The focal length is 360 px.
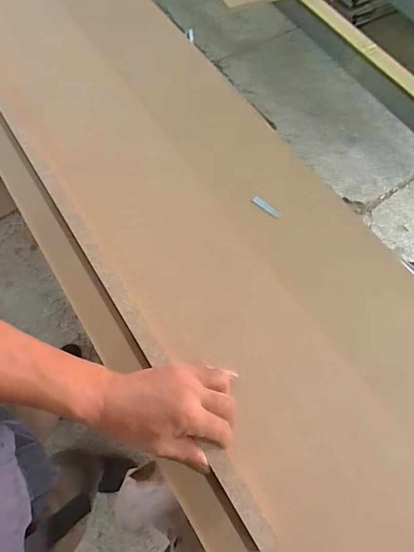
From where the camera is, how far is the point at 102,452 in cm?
122.9

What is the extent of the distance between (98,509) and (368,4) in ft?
9.035

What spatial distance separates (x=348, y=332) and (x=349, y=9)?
2.249 metres

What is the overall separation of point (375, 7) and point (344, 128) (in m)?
0.880

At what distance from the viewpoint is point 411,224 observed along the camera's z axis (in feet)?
5.394

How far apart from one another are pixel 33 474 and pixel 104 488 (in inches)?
34.06

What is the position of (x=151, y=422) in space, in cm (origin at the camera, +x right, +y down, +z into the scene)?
(-5.1, 13.5, 33.2)

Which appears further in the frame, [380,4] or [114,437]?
[380,4]

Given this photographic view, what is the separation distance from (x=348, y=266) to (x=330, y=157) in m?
1.423

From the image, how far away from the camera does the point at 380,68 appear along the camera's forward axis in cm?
73.9

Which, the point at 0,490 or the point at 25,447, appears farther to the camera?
the point at 25,447

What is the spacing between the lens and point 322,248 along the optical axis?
56.4 cm

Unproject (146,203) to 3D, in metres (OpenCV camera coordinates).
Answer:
(-0.094, -0.112, 0.559)

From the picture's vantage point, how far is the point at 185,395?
0.344 meters

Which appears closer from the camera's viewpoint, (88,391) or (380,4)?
(88,391)

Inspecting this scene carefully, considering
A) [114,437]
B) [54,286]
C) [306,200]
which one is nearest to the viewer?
[114,437]

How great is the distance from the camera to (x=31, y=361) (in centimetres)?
31.0

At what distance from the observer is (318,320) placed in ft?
1.931

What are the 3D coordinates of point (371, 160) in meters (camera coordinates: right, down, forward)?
(0.808, -0.569, 1.780)

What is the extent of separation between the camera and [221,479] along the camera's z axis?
0.368 m

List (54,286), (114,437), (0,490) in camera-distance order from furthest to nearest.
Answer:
(54,286) > (114,437) > (0,490)

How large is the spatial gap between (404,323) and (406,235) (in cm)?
123.2

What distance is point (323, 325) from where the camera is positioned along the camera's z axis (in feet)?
1.942
